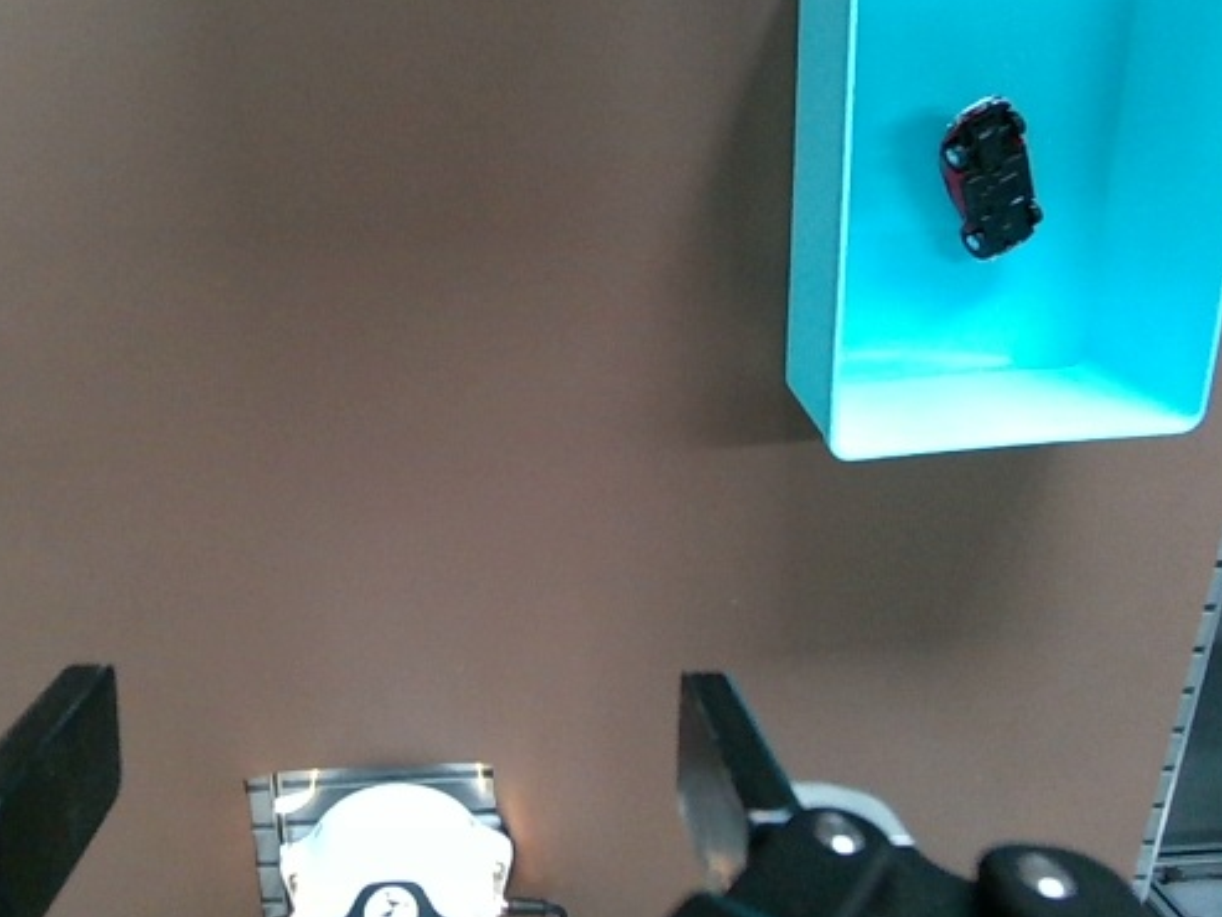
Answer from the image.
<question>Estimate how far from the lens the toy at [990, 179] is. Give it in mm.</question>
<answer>Looks like 617 millimeters.</answer>
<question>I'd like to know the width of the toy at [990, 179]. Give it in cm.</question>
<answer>About 5.3 centimeters across.</answer>
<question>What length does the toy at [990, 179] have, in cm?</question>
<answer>around 10.4 centimeters</answer>
